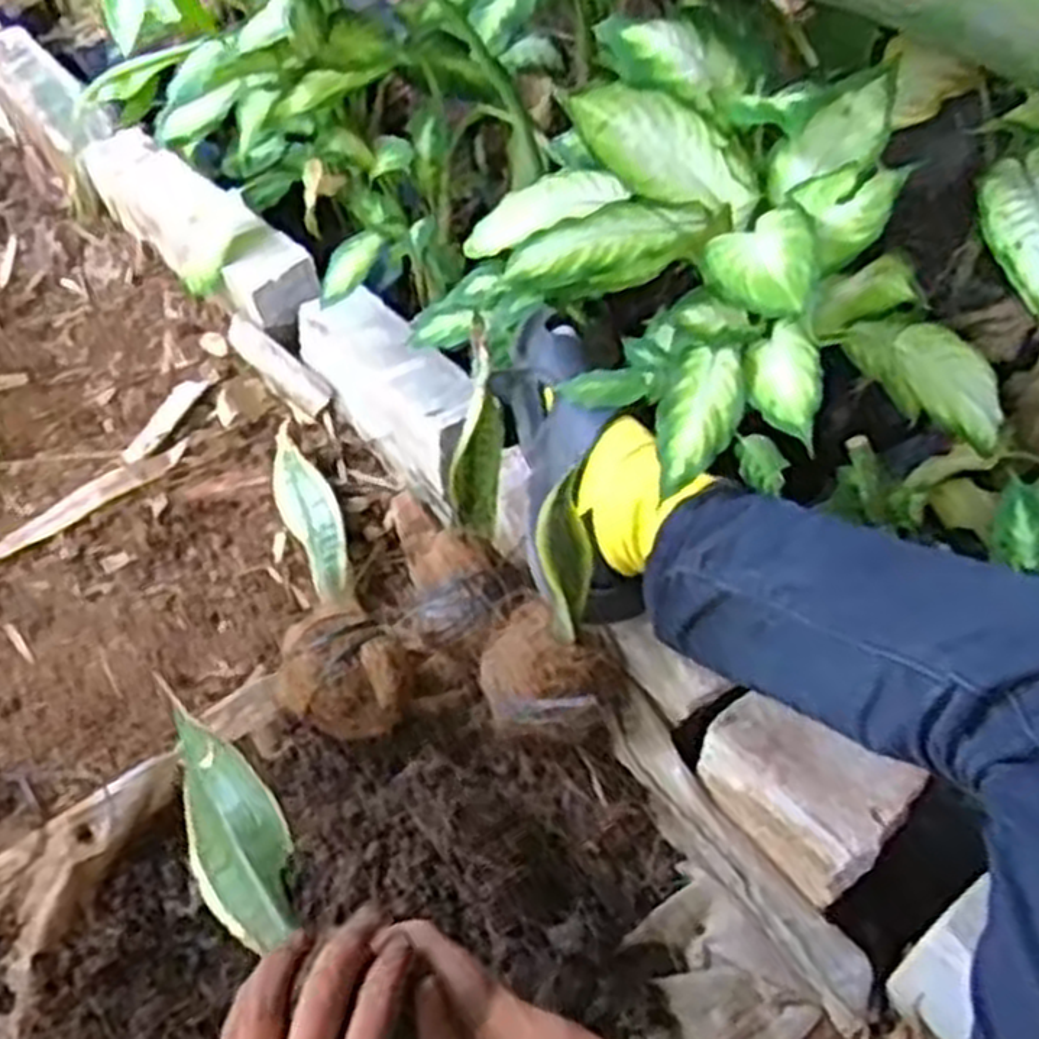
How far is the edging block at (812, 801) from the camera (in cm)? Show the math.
Edges: (708, 727), (882, 847)
Physical size ≈ 15.6 cm
Size in the image = √((882 - 708)² + (847 - 727)²) = 211 px
Focal length ≈ 1140 px
Distance = focal length × physical size / size in the image = 1140 × 15.6 / 211 = 84.3 cm
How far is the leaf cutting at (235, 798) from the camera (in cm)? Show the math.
Edges: (157, 676), (262, 956)
Physical size ≈ 16.1 cm
Size in the image = √((262 - 157)² + (956 - 676)²) = 299 px
Distance = focal length × physical size / size in the image = 1140 × 16.1 / 299 = 61.4 cm
